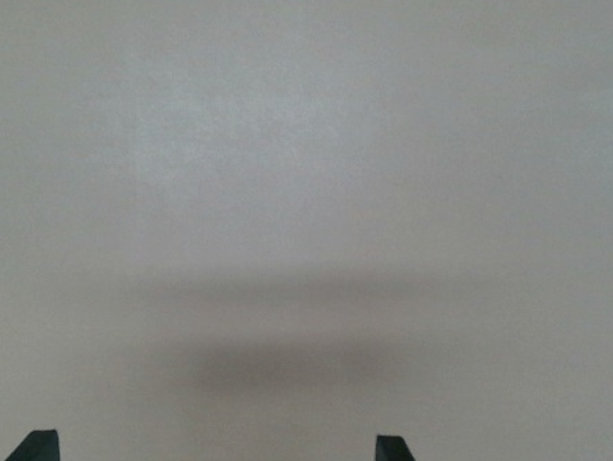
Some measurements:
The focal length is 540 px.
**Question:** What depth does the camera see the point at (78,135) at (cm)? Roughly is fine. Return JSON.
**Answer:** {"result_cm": 52}

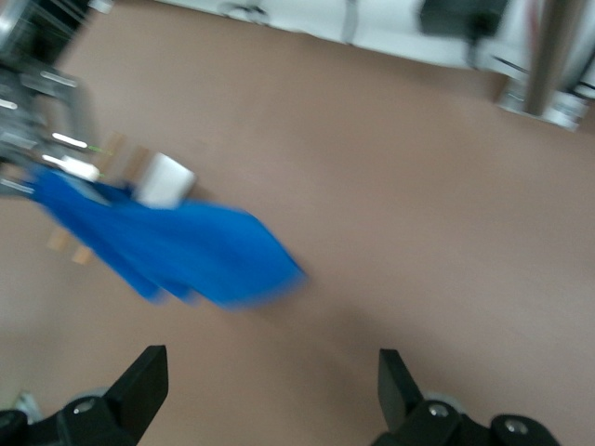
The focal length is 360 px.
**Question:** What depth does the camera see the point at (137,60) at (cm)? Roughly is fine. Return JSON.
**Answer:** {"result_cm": 90}

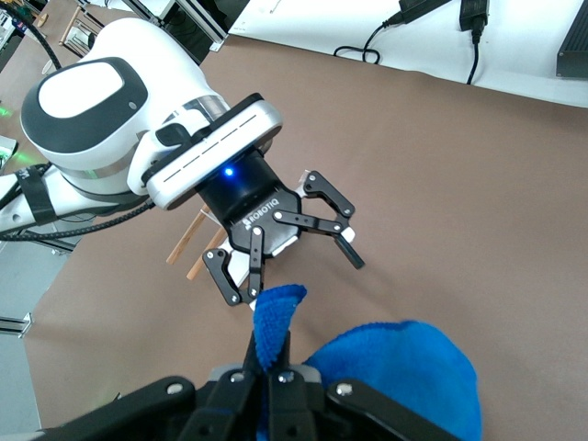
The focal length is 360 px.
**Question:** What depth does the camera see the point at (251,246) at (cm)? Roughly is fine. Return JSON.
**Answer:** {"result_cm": 32}

